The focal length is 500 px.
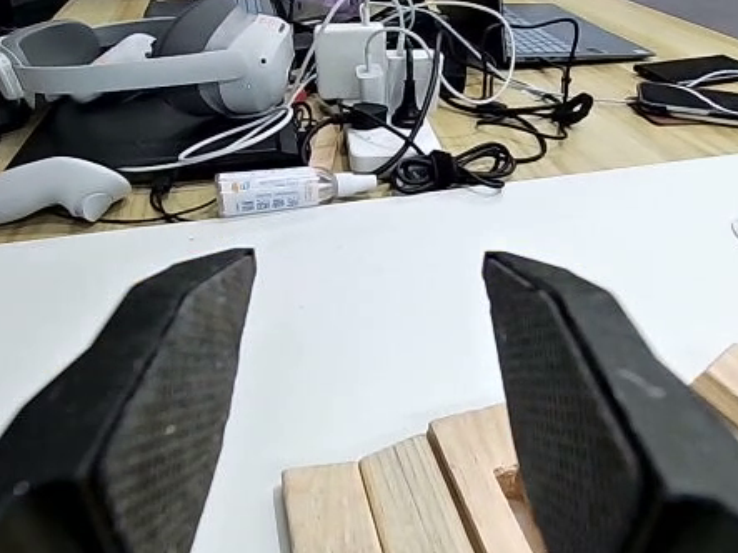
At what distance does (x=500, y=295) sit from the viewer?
9.3 centimetres

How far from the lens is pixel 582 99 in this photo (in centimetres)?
56.8

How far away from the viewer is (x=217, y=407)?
0.271 feet

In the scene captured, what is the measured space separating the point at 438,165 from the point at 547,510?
40.4 cm

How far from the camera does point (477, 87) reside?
26.65 inches

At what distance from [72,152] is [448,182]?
35.4 cm

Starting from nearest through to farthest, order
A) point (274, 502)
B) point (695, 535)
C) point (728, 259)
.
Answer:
point (695, 535) → point (274, 502) → point (728, 259)

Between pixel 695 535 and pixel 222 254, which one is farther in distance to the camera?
pixel 222 254

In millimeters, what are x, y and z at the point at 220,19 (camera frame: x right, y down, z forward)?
(-139, -242, 463)

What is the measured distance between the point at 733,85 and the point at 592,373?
2.688 feet

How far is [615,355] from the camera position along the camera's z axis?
63mm

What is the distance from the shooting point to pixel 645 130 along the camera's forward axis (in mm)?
578

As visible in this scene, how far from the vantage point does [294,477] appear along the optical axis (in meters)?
0.235

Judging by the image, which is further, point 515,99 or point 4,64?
point 515,99

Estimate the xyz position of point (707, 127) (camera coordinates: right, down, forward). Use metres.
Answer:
(0.395, -0.175, 0.582)

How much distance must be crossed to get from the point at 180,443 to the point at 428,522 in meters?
0.179

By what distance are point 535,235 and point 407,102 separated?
199 millimetres

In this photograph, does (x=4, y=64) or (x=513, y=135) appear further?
(x=513, y=135)

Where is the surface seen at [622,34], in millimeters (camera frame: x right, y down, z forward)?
(447, -429, 871)

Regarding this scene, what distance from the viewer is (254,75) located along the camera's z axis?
0.463 metres

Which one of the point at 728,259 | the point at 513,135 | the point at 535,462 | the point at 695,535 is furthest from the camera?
the point at 513,135

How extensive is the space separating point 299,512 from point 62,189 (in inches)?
12.78

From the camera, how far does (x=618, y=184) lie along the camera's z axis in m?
0.474
